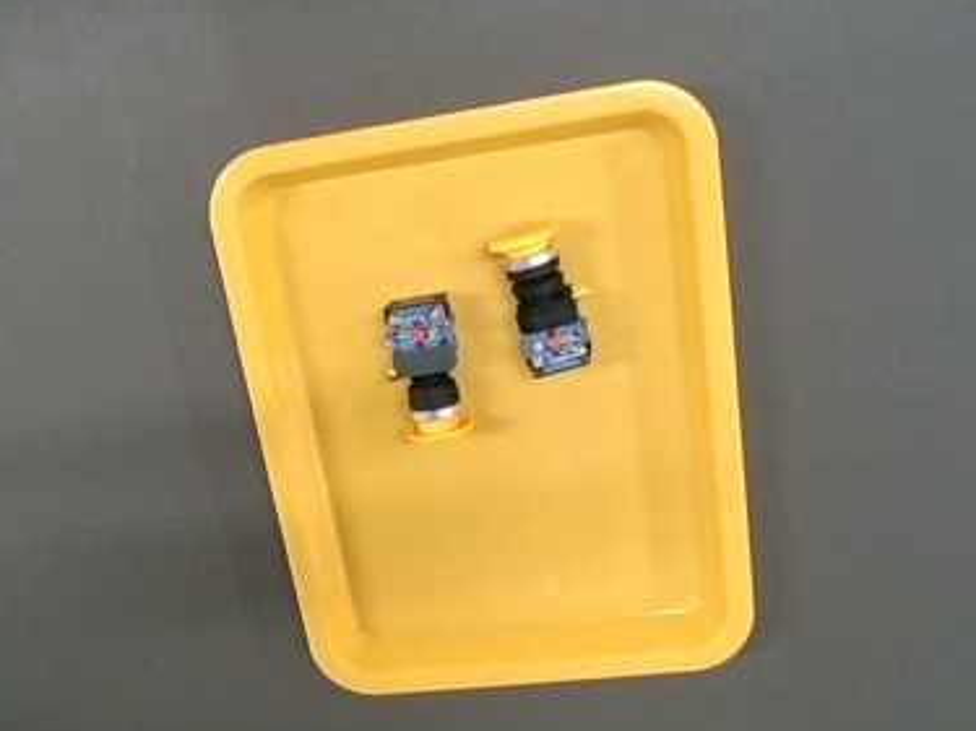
Q: Would the yellow tray go between two walls 200mm apart? Return a boolean.
A: false
Q: Find the distance between the yellow tray and the camera. (in millimetres) Number only.
A: 609
